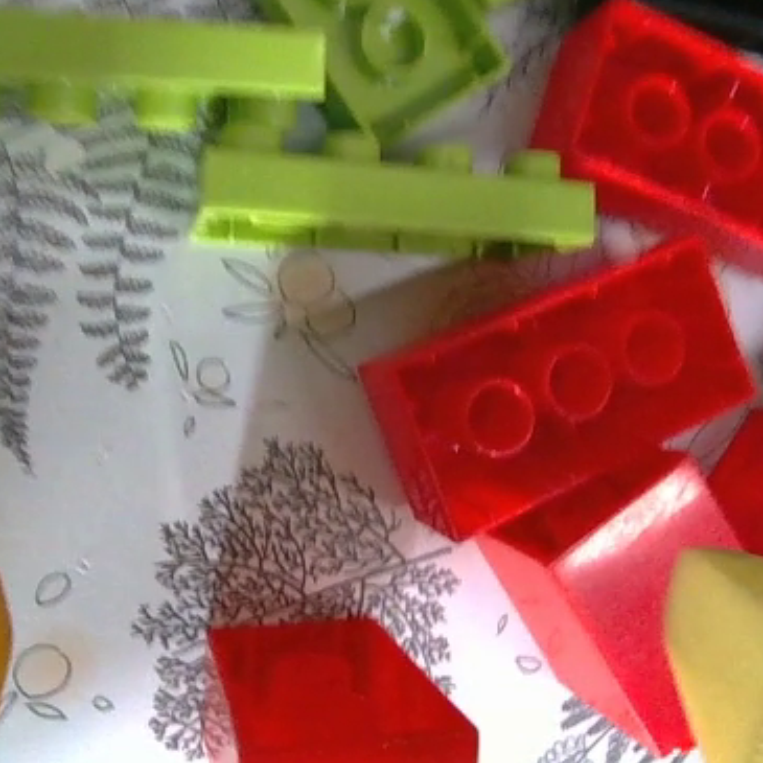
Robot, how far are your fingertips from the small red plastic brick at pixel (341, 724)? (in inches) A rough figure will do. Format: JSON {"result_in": 1}
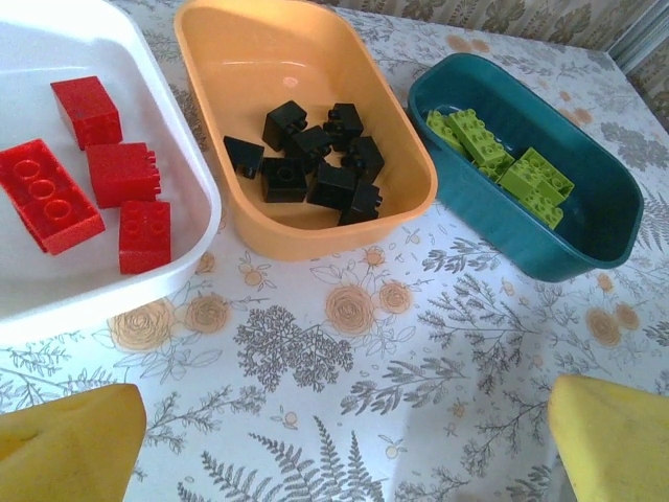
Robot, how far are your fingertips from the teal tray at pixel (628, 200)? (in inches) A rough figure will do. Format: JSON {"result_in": 17}
